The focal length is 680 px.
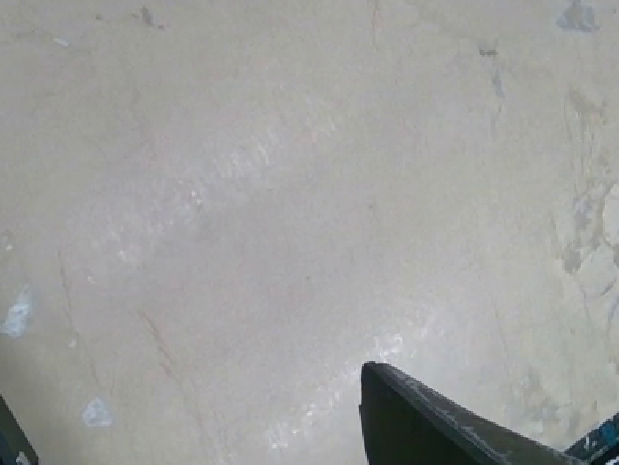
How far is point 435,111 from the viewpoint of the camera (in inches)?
18.32

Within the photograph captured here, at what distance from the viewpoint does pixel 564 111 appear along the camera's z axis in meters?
0.502

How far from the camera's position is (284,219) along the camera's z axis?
420 millimetres

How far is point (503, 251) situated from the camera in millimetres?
474

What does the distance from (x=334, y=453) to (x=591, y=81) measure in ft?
1.020

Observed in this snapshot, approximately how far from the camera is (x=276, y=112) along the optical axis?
0.425m

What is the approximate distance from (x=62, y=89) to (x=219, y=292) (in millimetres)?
150

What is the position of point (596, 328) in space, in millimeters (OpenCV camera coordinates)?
(189, 66, 495)

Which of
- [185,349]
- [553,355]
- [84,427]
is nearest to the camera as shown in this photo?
[84,427]

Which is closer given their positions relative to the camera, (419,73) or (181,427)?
(181,427)

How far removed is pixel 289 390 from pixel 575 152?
0.258 metres

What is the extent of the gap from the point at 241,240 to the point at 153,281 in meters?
0.059

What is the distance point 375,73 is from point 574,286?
196 mm

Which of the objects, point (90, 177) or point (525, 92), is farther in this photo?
point (525, 92)

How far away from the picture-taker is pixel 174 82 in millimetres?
402

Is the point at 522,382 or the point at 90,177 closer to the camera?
the point at 90,177

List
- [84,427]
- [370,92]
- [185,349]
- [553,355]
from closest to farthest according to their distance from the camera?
[84,427] → [185,349] → [370,92] → [553,355]

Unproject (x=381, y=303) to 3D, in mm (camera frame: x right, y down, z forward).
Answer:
(43, 45, 438)

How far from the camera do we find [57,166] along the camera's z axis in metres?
0.372

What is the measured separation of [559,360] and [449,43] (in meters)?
0.222

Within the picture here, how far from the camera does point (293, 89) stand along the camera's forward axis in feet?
1.411

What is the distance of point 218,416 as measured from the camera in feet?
1.288

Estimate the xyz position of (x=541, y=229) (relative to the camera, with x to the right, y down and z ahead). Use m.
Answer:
(0.150, -0.001, 0.486)
